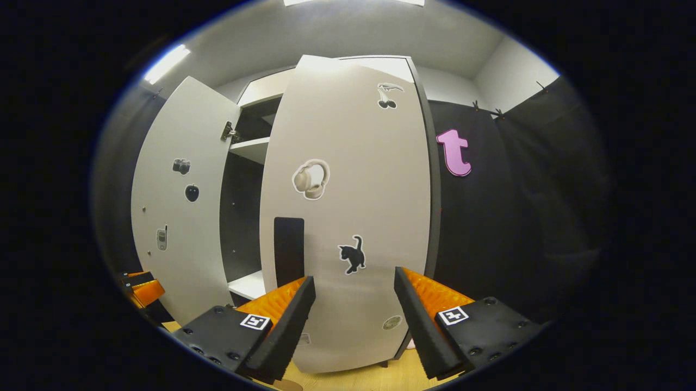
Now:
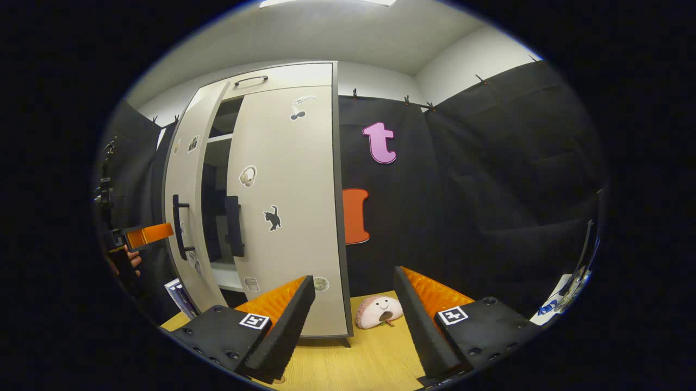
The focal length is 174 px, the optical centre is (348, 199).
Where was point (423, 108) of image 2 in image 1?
[493, 116]
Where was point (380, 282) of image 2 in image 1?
hidden
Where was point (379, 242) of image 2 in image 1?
[445, 263]
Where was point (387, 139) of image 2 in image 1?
[461, 148]
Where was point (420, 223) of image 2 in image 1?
[489, 244]
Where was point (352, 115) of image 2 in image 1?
hidden
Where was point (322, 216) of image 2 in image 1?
[415, 244]
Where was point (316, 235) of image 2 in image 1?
hidden
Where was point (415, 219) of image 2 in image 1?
[485, 240]
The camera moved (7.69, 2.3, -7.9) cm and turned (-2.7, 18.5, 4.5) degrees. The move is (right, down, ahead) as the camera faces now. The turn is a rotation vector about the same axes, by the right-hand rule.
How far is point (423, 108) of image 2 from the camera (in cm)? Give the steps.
In image 1: (493, 116)
Lens distortion: too large to triangulate
Depth by eye ≈ 97.7 cm
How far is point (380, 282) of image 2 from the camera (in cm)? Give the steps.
In image 1: hidden, so can't triangulate
Depth by eye ≈ 92.7 cm
